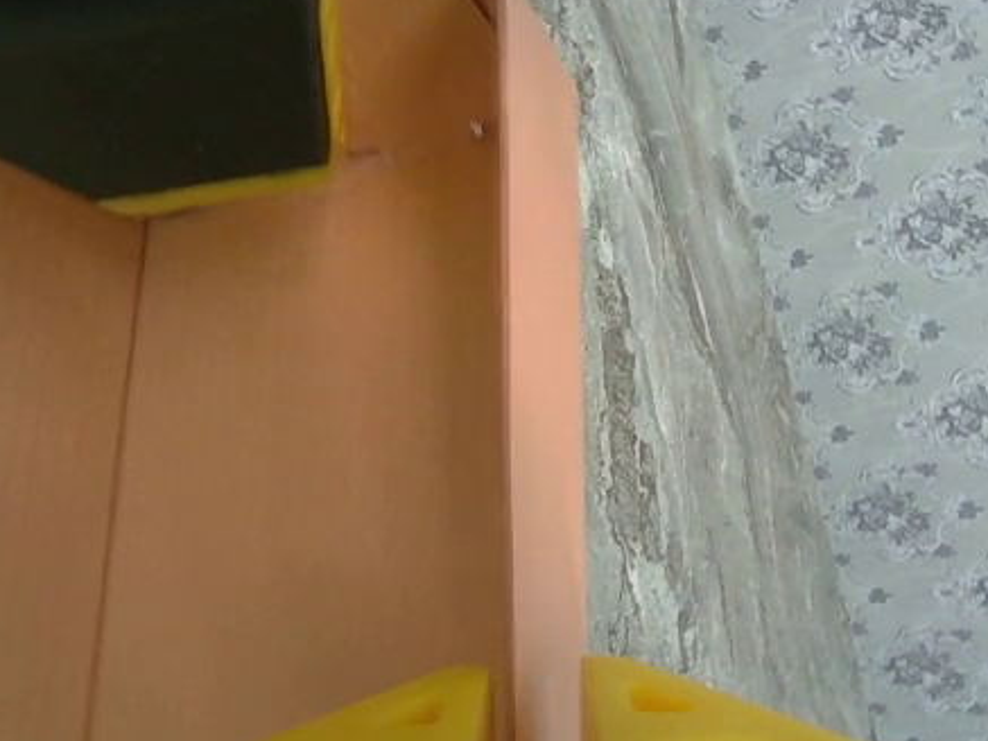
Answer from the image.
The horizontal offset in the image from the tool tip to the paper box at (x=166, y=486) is 0.062 metres to the left.
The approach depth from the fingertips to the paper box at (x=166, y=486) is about 0.058 metres.
